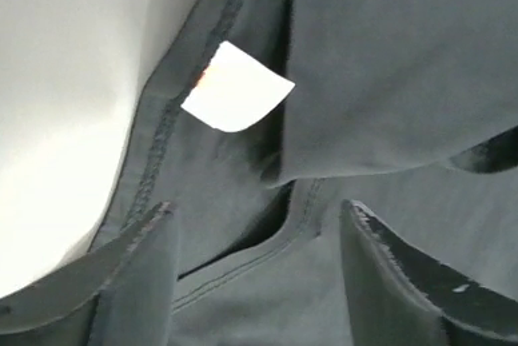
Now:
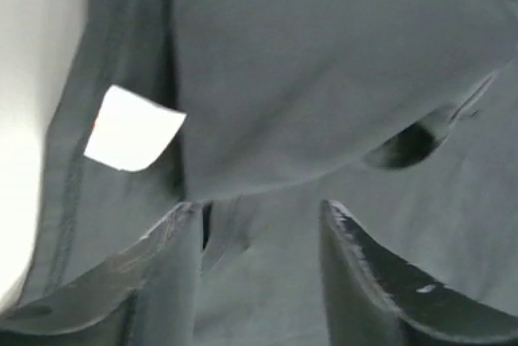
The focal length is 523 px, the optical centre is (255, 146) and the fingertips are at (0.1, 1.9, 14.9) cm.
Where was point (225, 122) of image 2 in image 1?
[329, 96]
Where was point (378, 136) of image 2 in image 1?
[481, 134]
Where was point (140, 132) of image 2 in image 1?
[245, 94]
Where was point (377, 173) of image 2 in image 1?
[460, 174]
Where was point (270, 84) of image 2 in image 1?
[380, 63]
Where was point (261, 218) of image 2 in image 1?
[339, 205]
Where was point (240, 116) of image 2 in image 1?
[344, 93]
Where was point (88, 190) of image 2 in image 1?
[174, 150]
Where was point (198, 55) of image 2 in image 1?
[315, 20]
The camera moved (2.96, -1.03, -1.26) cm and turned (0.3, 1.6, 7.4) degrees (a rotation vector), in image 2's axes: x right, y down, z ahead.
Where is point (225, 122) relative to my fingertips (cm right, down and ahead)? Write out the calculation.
Match in image 1: (329, 96)
Lens distortion: small
Corrected for the turn = (329, 96) rotated by (-0.3, -1.6, -7.4) degrees = (307, 91)
Disparity in x = 307 - 225 = 82 px
Pixels from centre = 307 - 255 = 52 px
Depth = (focal length · move right - pixels from centre · move ahead) / disparity = (523 · 2.96 - 52 · (-1.26)) / 82 = (1548.08 - (-65.52)) / 82 = 1613.6 / 82 = 19.7 cm
Right of the camera = (x - centre x) · depth / focal length = (225 - 255) · 19.7 / 523 = -1.1 cm
Down from the camera = (y - centre y) · depth / focal length = (122 - 146) · 19.7 / 523 = -0.9 cm
Offset = (right, down, depth) - fingertips = (-1.1, -0.9, 19.7) - (0.1, 1.9, 14.9) = (-1.2, -2.8, 4.8) cm
Is that point where the fingertips would close? no
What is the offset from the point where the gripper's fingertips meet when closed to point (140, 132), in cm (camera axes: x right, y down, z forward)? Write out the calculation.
Match in image 1: (245, 94)
Lens distortion: small
Corrected for the turn = (245, 94) rotated by (-0.3, -1.6, -7.4) degrees = (224, 99)
Disparity in x = 224 - 140 = 84 px
Pixels from centre = 224 - 255 = -31 px
Depth = (focal length · move right - pixels from centre · move ahead) / disparity = (523 · 2.96 - (-31) · (-1.26)) / 84 = (1548.08 - 39.06) / 84 = 1509.02 / 84 = 18.0 cm
Right of the camera = (x - centre x) · depth / focal length = (140 - 255) · 18.0 / 523 = -4.0 cm
Down from the camera = (y - centre y) · depth / focal length = (132 - 146) · 18.0 / 523 = -0.5 cm
Offset = (right, down, depth) - fingertips = (-4.0, -0.5, 18.0) - (0.1, 1.9, 14.9) = (-4.1, -2.4, 3.1) cm
Is that point where the fingertips would close? no
